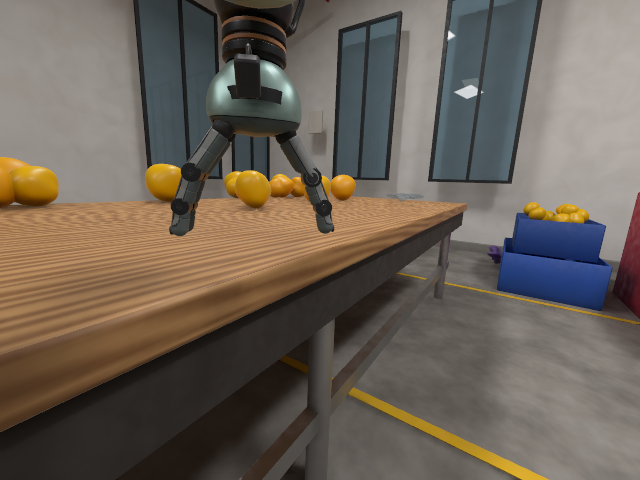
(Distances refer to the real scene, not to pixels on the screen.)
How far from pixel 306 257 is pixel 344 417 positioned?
0.923m

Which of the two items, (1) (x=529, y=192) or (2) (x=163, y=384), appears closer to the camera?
(2) (x=163, y=384)

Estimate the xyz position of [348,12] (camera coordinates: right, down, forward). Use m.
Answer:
(0.500, -3.990, 4.919)

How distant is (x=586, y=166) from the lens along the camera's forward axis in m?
3.533

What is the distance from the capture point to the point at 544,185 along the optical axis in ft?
12.427

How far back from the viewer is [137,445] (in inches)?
11.80

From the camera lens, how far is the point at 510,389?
4.249 ft

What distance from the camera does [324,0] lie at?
5.131 m

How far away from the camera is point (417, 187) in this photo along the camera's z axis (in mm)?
4707

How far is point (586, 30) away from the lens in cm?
336.0

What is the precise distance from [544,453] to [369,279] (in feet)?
3.061

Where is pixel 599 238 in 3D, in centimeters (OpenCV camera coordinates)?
(218.0, -1.2, 218.7)

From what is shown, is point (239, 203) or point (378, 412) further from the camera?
point (239, 203)

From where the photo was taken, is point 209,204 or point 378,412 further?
point 209,204

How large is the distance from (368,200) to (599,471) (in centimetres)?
176.6

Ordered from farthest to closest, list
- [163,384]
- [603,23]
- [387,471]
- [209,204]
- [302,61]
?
1. [302,61]
2. [603,23]
3. [209,204]
4. [387,471]
5. [163,384]

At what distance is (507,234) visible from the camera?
4.102 m

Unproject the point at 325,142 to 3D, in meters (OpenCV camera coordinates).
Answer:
(0.109, -1.930, 5.553)

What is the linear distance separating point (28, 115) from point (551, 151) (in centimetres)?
649.5

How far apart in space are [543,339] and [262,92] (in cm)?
220.5

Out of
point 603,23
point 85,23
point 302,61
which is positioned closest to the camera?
point 603,23

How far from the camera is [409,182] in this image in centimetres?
476.8

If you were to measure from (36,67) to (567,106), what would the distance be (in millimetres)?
6475
